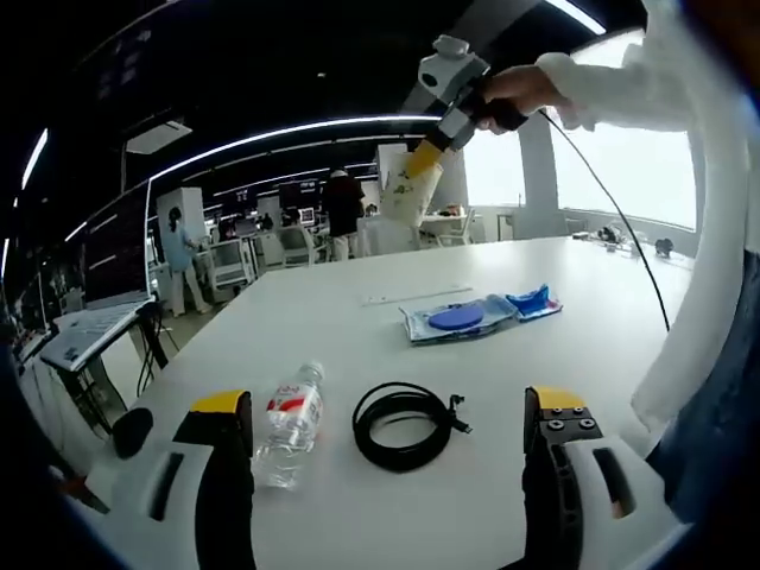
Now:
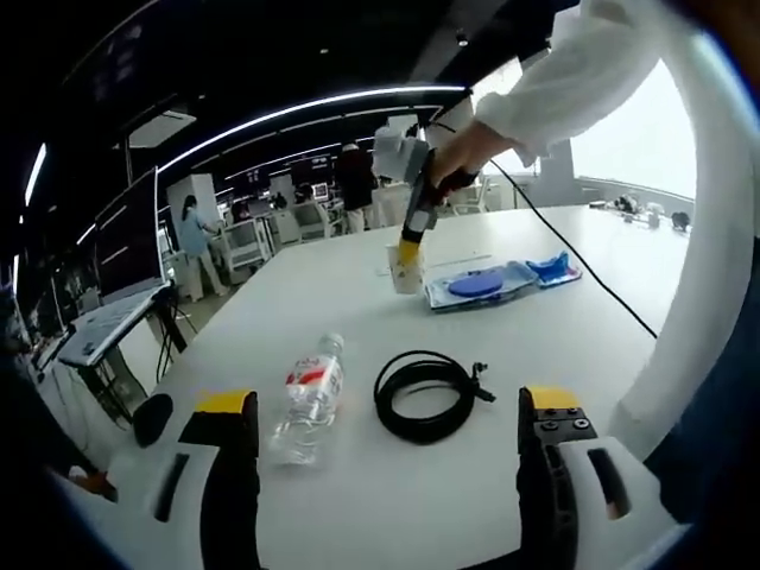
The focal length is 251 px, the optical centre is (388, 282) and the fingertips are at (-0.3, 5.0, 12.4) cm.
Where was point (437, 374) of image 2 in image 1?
[415, 405]
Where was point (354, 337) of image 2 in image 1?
[334, 367]
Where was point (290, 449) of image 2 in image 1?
[270, 472]
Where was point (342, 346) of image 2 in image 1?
[322, 375]
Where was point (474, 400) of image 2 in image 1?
[451, 431]
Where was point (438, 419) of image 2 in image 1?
[415, 449]
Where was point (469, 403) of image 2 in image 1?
[446, 433]
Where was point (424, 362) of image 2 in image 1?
[402, 394]
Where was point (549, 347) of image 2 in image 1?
[526, 379]
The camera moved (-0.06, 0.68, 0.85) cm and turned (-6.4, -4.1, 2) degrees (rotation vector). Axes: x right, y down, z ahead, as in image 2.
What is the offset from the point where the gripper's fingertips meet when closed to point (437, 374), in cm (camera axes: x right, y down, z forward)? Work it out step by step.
In image 1: (415, 405)
Lens distortion: small
With the camera's turn undone = (415, 405) rotated by (6.4, 4.1, -2) degrees = (435, 372)
Parallax in x = 435 - 437 = -2 px, too small to triangulate
Estimated depth ~ 27.1 cm
Right of the camera ~ 5.6 cm
Down from the camera ~ 10.5 cm
Offset = (right, down, depth) - fingertips = (5.6, 10.5, 27.1) - (-0.3, 5.0, 12.4) = (5.9, 5.5, 14.7) cm
If I closed now, would that point be between the fingertips? no
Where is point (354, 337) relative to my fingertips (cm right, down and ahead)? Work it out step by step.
In image 1: (334, 367)
Lens distortion: small
With the camera's turn undone = (334, 367) rotated by (6.4, 4.1, -2) degrees = (356, 337)
Parallax in x = 356 - 354 = 2 px, too small to triangulate
Estimated depth ~ 38.1 cm
Right of the camera ~ -5.3 cm
Down from the camera ~ 8.5 cm
Offset = (right, down, depth) - fingertips = (-5.3, 8.5, 38.1) - (-0.3, 5.0, 12.4) = (-5.0, 3.5, 25.7) cm
If I closed now, would that point be between the fingertips? no
